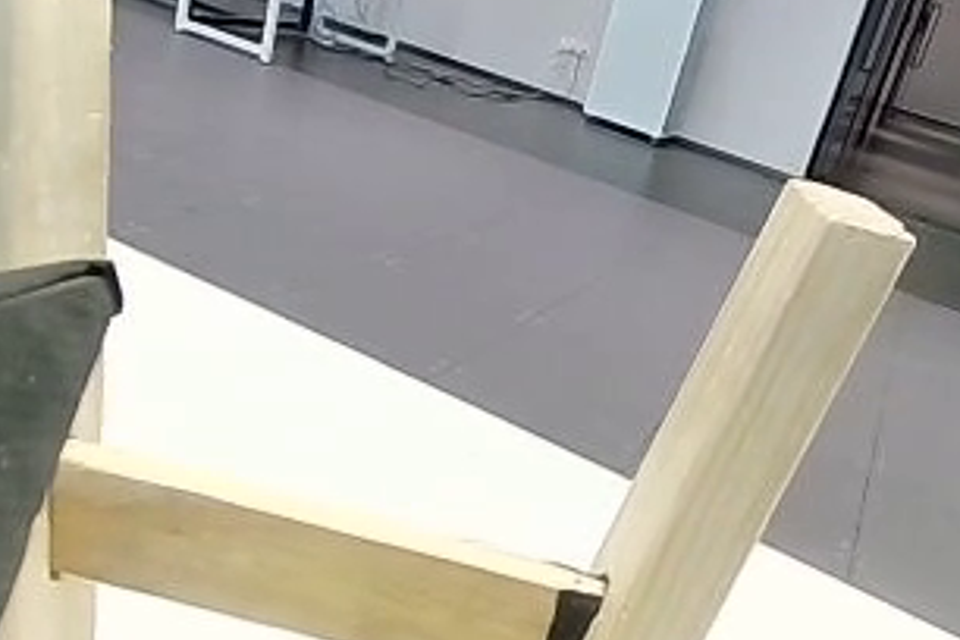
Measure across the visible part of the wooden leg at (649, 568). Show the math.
True span ≈ 2.7 cm
Edge pixels: (607, 547), (718, 604)
Span in pixels = √((718 - 607)² + (604 - 547)²) = 125 px
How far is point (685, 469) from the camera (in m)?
0.185
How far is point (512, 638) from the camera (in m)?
0.196
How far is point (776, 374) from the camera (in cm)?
17.7
